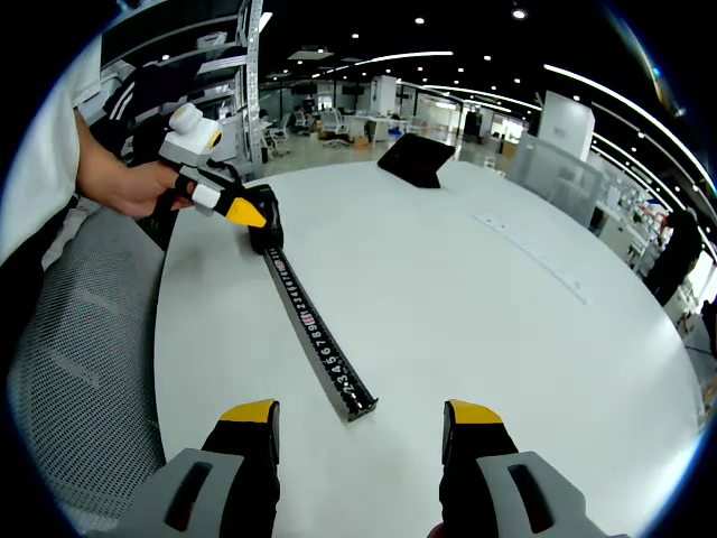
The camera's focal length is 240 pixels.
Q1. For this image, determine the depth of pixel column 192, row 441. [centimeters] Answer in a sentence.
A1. Measured from the camera, pixel column 192, row 441 is 12.9 centimetres away.

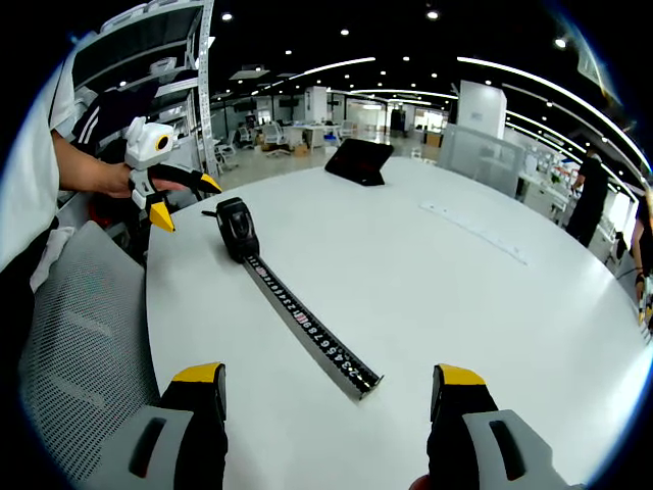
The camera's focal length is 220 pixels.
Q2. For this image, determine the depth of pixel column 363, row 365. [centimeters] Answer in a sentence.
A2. Measured from the camera, pixel column 363, row 365 is 17.2 centimetres away.

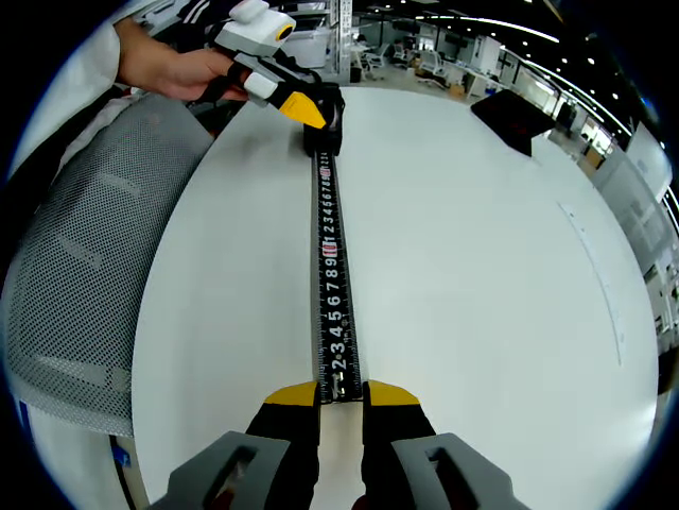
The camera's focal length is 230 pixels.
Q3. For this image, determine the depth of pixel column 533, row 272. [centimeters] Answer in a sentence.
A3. Measured from the camera, pixel column 533, row 272 is 17.2 centimetres away.

